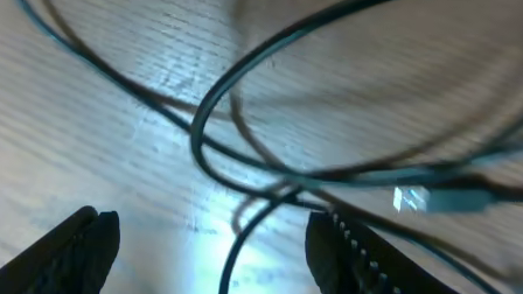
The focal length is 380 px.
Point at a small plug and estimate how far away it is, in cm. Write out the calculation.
Location: (426, 198)
Endpoints: (393, 198), (495, 202)
Span in the image = sqrt((495 - 393)^2 + (202 - 198)^2) = 102 px
Real span: about 4.5 cm
Depth = focal length * real span / span in the image = 380 * 4.5 / 102 = 16.8 cm
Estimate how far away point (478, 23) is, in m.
0.151
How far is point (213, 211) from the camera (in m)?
0.202
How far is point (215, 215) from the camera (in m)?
0.203
